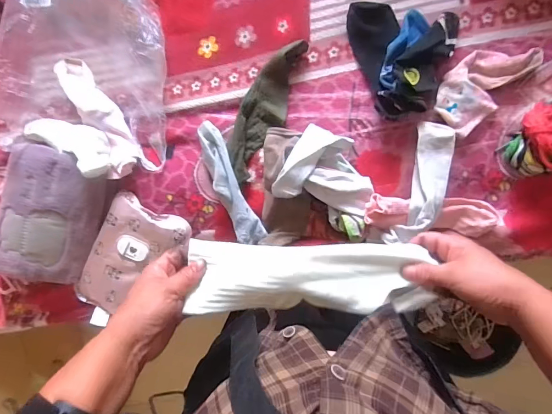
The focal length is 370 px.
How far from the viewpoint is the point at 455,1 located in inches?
25.01

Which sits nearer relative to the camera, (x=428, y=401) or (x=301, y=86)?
(x=428, y=401)

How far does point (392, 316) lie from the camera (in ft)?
1.230

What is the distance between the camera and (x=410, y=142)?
64.3 centimetres

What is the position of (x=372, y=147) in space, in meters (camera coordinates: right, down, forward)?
(0.171, -0.105, 0.669)

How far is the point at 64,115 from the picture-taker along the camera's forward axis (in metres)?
0.714

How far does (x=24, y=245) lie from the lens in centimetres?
65.4

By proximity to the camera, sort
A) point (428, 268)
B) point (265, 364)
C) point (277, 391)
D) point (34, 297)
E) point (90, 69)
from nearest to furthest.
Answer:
point (277, 391) < point (265, 364) < point (428, 268) < point (90, 69) < point (34, 297)

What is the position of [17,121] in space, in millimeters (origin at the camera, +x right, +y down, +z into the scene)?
(-470, -155, 648)

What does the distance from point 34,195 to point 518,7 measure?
889 millimetres

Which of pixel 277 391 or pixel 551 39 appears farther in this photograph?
pixel 551 39

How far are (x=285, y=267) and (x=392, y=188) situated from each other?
0.351 m

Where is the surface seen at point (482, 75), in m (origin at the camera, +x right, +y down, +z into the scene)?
(0.338, -0.216, 0.626)

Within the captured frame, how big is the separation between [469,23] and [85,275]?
825 millimetres

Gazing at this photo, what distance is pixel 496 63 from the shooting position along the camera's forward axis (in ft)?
2.035

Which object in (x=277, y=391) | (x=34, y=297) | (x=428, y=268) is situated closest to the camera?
(x=277, y=391)

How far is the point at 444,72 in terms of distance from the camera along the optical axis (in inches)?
25.01

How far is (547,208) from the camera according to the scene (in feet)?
2.175

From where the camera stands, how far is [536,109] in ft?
1.955

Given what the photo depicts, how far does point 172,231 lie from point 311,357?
18.16 inches

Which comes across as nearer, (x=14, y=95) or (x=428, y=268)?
(x=428, y=268)

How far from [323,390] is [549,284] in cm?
124.5

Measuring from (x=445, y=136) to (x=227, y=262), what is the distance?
1.398 ft
